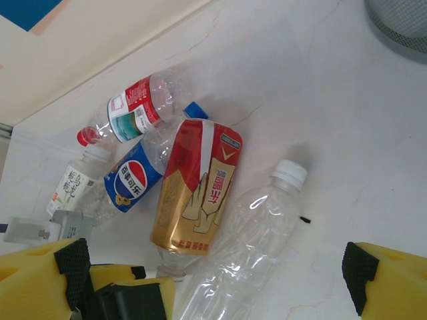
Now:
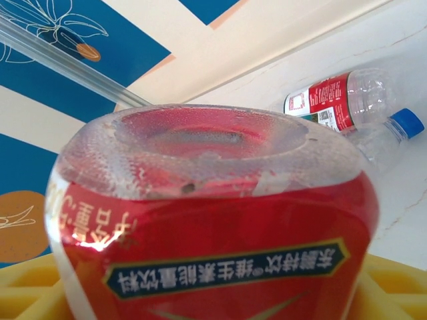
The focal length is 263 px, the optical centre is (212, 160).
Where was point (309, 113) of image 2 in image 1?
[128, 111]
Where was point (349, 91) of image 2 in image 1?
[152, 89]
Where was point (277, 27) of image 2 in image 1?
[103, 35]
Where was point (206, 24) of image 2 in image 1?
[27, 30]
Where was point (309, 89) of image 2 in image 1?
[126, 90]
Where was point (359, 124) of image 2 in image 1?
[164, 116]
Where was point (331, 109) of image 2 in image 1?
[141, 106]
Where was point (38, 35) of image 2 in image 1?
out of view
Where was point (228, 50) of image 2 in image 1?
[62, 57]
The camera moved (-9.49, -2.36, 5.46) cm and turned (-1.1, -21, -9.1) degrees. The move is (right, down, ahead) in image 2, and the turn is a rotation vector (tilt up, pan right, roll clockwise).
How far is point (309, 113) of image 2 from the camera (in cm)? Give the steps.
Same point in image 1: (128, 111)
Lens distortion: small
Without the rotation = (128, 111) rotated by (1.1, 21, 9.1) degrees = (235, 103)
Shift in x = 235 - 309 = -74 px
Pixels from centre = 235 - 212 = 23 px
Depth = (focal length * move right - pixels from centre * move ahead) / shift = (263 * (-9.49) - 23 * 5.46) / (-74) = (-2495.87 - 125.58) / (-74) = -2621.45 / (-74) = 35.4 cm
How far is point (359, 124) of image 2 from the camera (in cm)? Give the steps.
Same point in image 1: (164, 116)
Lens distortion: small
Without the rotation = (164, 116) rotated by (1.1, 21, 9.1) degrees = (269, 111)
Shift in x = 269 - 359 = -90 px
Pixels from centre = 269 - 212 = 57 px
Depth = (focal length * move right - pixels from centre * move ahead) / shift = (263 * (-9.49) - 57 * 5.46) / (-90) = (-2495.87 - 311.22) / (-90) = -2807.09 / (-90) = 31.2 cm
